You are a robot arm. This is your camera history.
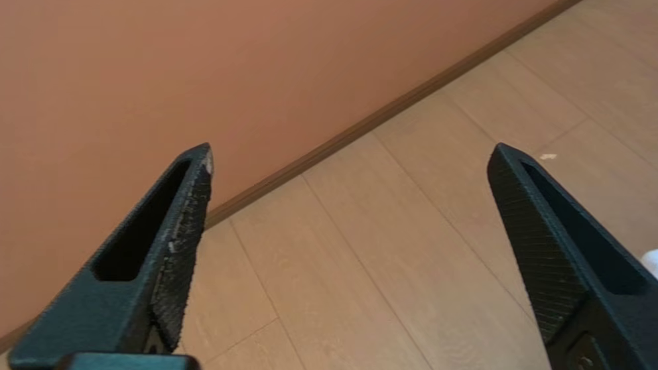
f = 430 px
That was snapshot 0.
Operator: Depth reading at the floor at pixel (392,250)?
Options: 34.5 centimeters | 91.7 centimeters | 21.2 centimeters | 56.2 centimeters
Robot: 91.7 centimeters
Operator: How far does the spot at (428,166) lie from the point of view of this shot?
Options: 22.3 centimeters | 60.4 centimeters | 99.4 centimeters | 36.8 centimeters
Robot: 99.4 centimeters
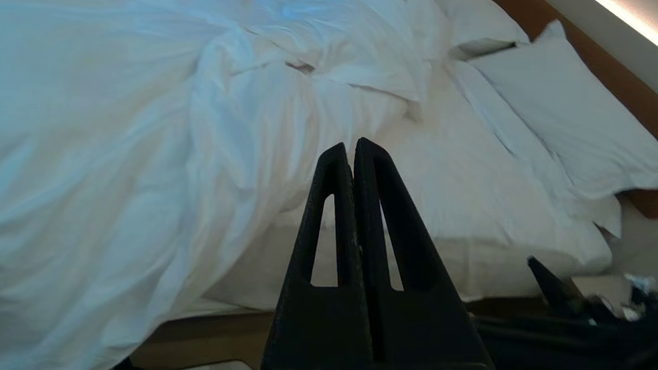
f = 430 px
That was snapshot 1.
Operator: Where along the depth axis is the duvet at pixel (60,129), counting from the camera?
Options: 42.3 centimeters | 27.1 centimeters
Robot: 42.3 centimeters
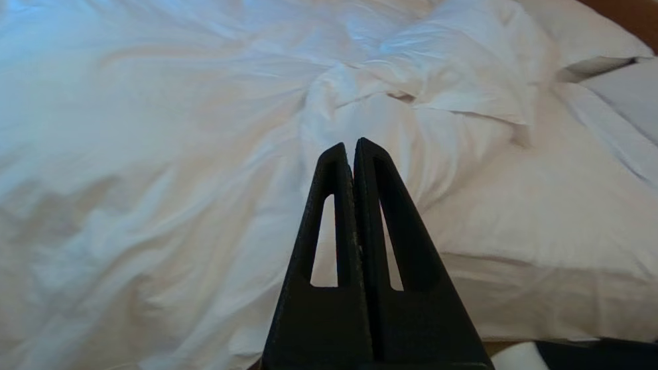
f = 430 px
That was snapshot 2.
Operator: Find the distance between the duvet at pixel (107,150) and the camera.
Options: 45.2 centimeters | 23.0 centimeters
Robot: 45.2 centimeters
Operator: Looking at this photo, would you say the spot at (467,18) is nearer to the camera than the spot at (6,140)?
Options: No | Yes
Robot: No
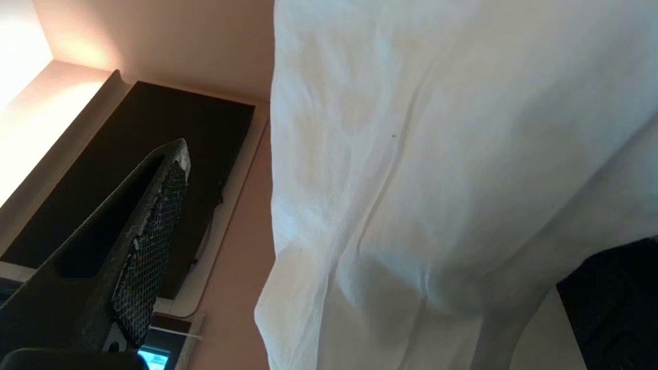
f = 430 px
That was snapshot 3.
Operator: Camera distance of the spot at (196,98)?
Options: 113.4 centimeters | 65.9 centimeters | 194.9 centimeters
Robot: 194.9 centimeters
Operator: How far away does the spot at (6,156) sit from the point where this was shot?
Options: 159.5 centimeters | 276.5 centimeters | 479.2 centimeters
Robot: 159.5 centimeters
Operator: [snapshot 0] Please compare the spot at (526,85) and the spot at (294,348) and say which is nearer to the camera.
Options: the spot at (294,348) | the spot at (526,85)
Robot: the spot at (294,348)
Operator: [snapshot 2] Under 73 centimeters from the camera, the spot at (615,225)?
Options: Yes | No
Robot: No
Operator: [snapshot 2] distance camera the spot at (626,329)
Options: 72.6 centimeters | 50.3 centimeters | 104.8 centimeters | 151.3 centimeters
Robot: 104.8 centimeters
